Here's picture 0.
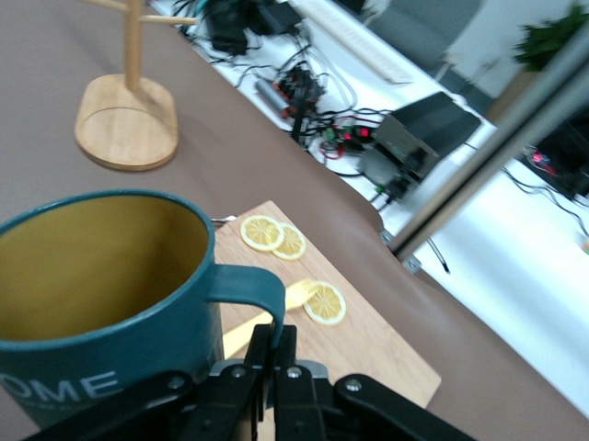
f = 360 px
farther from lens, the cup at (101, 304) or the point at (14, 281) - the cup at (101, 304)
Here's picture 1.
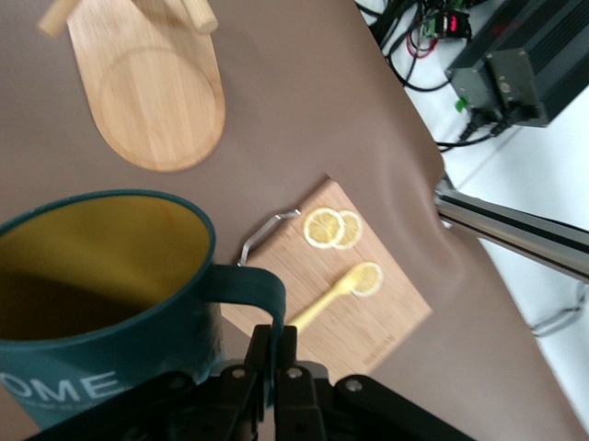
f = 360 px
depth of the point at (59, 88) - 35.5 centimetres
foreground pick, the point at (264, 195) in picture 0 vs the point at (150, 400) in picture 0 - the point at (150, 400) in picture 0
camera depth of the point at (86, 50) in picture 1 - 34.5 centimetres
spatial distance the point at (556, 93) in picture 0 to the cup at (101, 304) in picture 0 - 40.9 centimetres
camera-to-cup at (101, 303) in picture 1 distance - 16.7 centimetres
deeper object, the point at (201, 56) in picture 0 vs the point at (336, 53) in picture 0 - the point at (336, 53) in picture 0
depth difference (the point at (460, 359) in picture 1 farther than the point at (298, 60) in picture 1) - 31.6 centimetres
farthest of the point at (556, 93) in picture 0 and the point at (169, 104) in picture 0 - the point at (169, 104) in picture 0
